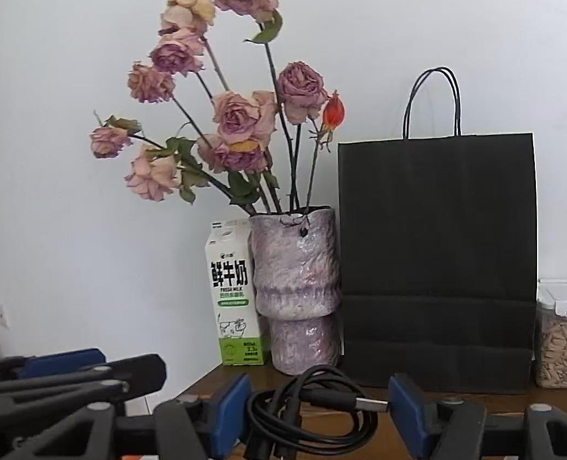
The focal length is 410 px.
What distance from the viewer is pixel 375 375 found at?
519mm

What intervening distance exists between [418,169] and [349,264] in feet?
0.502

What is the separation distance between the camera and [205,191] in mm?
752

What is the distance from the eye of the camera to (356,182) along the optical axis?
1.703 feet

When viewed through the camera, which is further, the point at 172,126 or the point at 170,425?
the point at 172,126

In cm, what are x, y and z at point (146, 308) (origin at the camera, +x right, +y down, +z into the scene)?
(-31.1, 17.0, 86.8)

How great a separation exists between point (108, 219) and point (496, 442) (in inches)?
36.82

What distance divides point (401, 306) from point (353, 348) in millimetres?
92

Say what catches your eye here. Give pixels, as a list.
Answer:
- coiled black USB cable (309, 429)

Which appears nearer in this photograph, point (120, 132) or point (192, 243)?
point (120, 132)

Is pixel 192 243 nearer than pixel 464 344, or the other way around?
pixel 464 344

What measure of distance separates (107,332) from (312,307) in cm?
65.2

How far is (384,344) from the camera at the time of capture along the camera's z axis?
512 mm

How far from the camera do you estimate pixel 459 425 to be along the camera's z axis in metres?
0.073

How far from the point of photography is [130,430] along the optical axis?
0.082 meters

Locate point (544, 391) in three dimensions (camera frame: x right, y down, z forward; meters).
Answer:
(0.339, 0.202, 0.417)

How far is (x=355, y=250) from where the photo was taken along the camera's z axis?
1.717 ft

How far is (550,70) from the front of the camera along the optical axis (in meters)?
0.465
